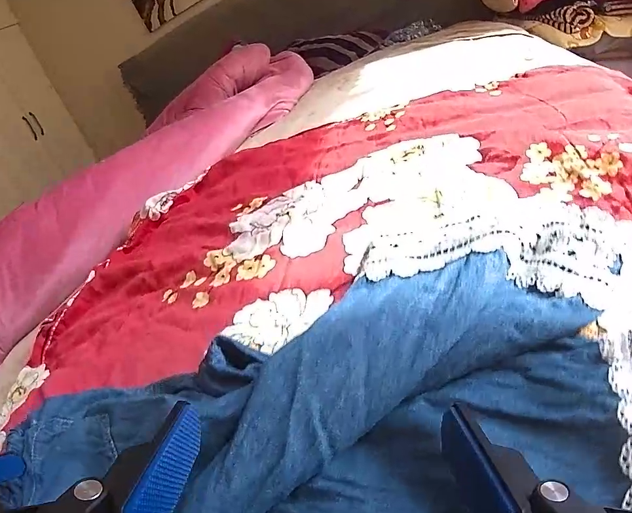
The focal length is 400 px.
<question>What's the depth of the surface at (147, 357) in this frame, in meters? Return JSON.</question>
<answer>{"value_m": 0.343}</answer>
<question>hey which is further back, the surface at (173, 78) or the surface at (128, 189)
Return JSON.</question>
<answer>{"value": "surface at (173, 78)"}</answer>
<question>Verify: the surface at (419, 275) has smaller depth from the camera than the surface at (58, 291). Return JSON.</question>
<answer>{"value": true}</answer>
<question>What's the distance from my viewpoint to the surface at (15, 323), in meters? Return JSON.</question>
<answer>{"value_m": 0.611}</answer>
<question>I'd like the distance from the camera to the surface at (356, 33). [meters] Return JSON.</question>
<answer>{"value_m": 1.610}</answer>
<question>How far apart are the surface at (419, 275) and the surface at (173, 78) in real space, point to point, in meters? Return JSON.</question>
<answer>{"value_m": 2.373}</answer>
